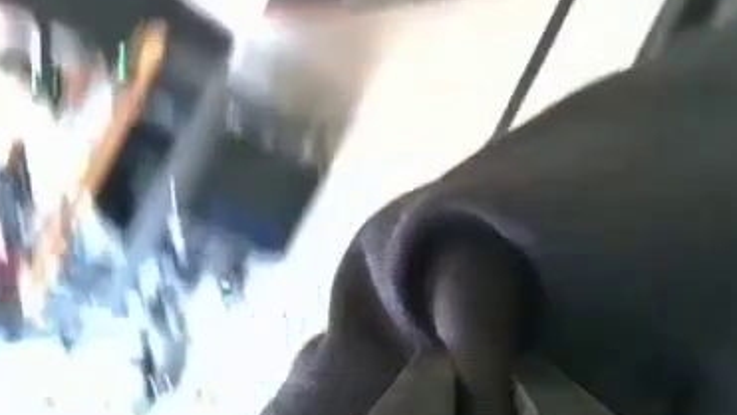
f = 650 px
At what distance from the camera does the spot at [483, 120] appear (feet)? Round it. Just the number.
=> 7
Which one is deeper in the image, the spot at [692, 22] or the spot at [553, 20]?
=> spot at [553, 20]
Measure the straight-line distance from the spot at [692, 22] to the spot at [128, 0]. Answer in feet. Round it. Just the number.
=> 9
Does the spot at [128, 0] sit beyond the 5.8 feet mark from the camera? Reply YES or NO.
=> YES
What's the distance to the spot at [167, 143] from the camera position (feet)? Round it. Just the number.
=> 10
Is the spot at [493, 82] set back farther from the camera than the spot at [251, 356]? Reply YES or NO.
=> NO
